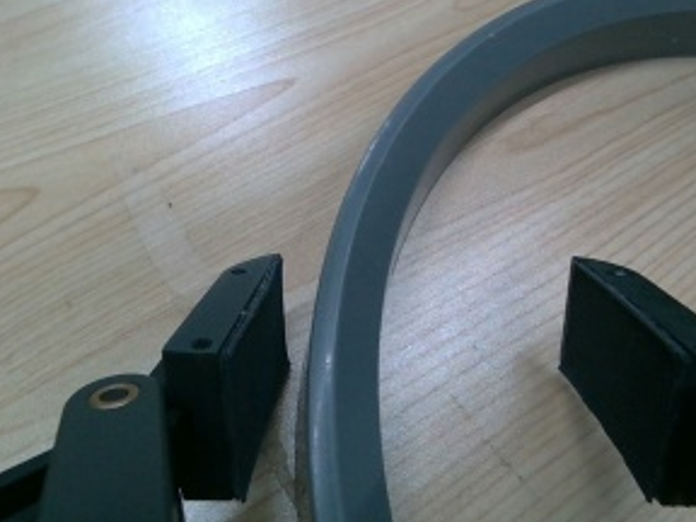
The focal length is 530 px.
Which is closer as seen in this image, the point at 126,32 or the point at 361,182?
the point at 361,182

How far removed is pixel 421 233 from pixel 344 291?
43 mm

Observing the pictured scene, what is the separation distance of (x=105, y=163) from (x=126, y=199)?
14mm

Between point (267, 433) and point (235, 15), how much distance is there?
13.4 centimetres

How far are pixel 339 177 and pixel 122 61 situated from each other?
7.6 centimetres

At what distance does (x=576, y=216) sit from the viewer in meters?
0.13

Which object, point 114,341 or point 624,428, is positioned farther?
point 114,341

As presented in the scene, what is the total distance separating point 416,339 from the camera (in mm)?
112

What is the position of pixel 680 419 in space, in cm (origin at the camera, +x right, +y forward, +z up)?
(4.2, 6.4, -2.0)

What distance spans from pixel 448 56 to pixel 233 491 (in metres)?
0.10

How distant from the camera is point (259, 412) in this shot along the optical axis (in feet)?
0.27

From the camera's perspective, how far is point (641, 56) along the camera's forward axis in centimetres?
15.8

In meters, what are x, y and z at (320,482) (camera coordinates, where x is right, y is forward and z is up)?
(-0.004, 0.075, -0.031)

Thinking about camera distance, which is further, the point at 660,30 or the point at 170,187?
the point at 660,30

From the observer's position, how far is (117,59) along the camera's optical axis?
15.5 cm

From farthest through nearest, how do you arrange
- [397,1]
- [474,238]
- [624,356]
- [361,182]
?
[397,1], [474,238], [361,182], [624,356]

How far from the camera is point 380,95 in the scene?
150 millimetres

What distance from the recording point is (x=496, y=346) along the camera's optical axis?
111 millimetres

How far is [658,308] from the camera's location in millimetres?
72

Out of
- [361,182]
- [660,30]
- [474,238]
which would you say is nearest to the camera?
[361,182]

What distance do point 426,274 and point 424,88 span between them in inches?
1.66

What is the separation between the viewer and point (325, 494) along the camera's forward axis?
74mm

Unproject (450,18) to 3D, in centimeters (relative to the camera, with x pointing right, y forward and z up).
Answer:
(3.4, 16.9, 7.9)
